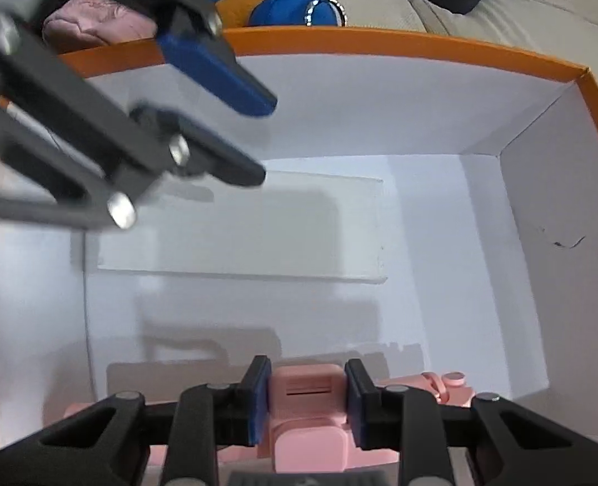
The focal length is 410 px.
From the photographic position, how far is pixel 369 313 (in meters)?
0.240

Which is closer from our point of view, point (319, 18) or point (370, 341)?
point (319, 18)

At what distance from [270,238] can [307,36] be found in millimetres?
120

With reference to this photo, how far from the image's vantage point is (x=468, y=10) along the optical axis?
0.370 m

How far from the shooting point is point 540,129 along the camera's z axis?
228mm

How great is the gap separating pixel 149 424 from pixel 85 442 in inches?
0.68

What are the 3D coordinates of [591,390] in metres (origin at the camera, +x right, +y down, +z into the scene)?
(0.184, 0.088, 0.198)

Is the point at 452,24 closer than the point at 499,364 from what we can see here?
No

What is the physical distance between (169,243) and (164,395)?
3.44 inches

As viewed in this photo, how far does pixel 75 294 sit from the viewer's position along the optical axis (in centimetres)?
21.1

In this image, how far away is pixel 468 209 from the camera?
270 mm

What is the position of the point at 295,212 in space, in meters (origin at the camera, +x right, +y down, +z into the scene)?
(-0.002, -0.019, 0.253)

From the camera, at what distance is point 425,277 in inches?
9.93

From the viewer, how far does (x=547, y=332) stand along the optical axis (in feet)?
0.797

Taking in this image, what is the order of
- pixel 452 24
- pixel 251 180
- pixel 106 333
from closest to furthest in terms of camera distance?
1. pixel 251 180
2. pixel 106 333
3. pixel 452 24

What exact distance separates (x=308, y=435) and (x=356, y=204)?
0.169 metres

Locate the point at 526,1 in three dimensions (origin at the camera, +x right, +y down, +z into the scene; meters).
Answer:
(0.303, -0.335, 0.424)

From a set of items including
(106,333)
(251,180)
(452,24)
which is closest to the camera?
(251,180)

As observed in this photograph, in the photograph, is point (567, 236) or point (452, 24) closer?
point (567, 236)

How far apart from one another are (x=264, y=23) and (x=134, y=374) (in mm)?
197

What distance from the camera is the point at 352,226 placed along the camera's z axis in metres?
0.256

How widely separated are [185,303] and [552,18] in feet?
1.870

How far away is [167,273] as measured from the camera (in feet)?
0.755
